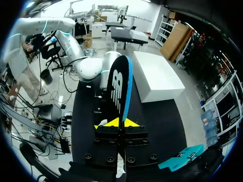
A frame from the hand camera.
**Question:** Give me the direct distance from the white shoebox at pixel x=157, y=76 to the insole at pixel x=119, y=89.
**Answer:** 62.1 cm

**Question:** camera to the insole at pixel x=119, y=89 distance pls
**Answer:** 12.2 cm

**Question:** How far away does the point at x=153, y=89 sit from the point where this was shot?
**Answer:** 36.6 cm

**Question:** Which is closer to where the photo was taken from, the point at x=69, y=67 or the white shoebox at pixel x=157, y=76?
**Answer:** the white shoebox at pixel x=157, y=76

